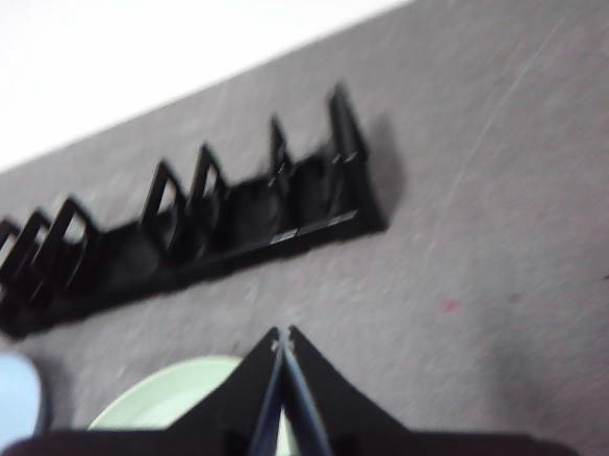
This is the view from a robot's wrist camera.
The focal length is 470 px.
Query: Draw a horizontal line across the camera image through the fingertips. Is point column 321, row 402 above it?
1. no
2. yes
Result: 1
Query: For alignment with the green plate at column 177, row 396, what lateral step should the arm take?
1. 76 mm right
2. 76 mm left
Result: 2
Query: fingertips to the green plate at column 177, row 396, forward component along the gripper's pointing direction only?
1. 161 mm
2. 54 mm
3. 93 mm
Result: 1
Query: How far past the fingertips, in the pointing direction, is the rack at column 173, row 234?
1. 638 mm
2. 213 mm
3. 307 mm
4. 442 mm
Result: 3
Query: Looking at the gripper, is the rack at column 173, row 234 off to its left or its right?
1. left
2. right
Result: 1
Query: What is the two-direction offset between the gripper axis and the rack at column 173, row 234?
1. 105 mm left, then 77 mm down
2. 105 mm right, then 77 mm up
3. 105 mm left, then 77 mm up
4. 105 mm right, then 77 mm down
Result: 1
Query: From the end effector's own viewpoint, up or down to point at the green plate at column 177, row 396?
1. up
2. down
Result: 2
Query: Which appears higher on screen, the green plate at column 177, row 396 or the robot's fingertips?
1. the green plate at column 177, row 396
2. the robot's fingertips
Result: 2
